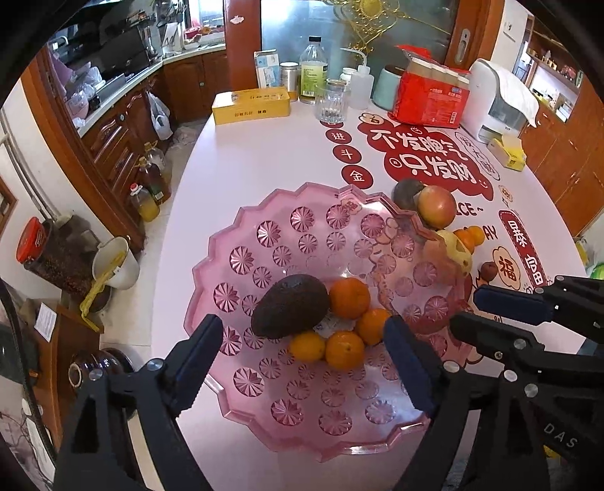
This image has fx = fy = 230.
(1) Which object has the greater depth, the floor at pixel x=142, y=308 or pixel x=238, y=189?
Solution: the floor at pixel x=142, y=308
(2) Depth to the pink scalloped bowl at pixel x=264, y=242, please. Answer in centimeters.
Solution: 25.4 centimeters
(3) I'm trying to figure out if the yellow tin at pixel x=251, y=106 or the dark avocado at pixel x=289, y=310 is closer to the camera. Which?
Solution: the dark avocado
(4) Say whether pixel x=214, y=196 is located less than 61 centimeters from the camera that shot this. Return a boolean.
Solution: true
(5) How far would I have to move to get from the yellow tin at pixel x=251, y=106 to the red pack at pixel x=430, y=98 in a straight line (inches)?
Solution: 18.1 inches
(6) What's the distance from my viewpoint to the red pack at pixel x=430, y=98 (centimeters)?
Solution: 43.4 centimeters
